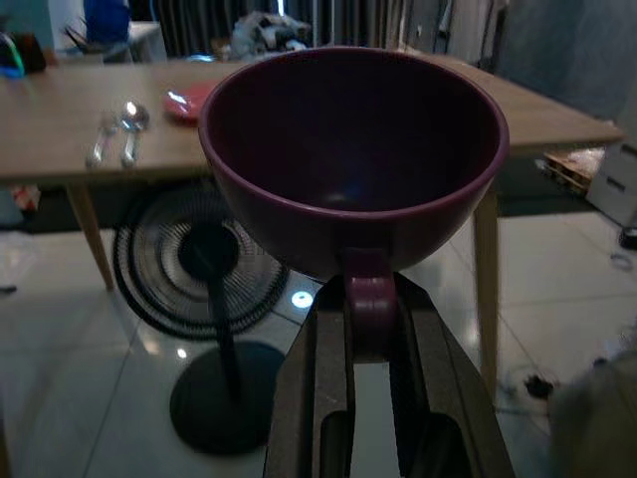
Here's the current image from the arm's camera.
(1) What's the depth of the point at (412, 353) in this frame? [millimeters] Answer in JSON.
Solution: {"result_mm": 76}
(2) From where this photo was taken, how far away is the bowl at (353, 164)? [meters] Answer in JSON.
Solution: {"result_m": 0.163}
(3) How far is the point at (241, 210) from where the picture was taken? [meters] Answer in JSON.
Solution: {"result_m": 0.103}
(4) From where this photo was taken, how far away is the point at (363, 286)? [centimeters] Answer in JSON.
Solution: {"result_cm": 8.9}
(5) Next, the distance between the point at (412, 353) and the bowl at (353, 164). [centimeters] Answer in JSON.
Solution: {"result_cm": 10.1}
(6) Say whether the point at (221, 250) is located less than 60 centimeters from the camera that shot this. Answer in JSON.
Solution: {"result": false}
